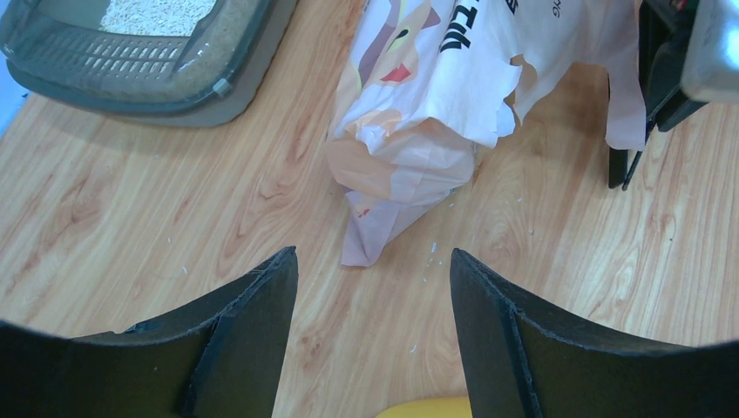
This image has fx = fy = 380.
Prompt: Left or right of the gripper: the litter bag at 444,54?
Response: right

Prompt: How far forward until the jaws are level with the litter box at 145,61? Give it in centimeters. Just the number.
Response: 21.7

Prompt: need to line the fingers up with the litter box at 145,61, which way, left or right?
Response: left

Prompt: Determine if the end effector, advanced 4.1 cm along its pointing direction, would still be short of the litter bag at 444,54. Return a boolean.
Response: True

